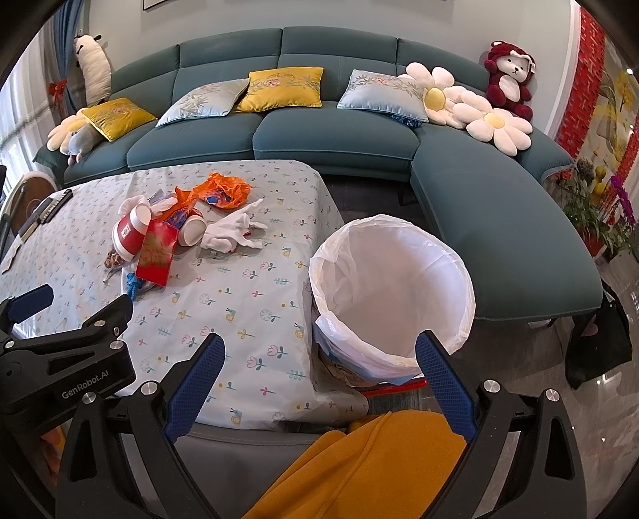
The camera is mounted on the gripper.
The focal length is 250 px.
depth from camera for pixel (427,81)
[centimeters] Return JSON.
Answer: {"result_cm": 105.4}
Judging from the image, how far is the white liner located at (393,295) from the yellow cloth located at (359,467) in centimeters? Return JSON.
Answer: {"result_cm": 38.4}
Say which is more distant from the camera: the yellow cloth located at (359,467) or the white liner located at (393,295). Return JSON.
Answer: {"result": "white liner"}
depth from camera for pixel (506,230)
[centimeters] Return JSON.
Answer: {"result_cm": 54.9}
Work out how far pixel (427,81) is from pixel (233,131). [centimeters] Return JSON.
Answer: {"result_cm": 114.4}
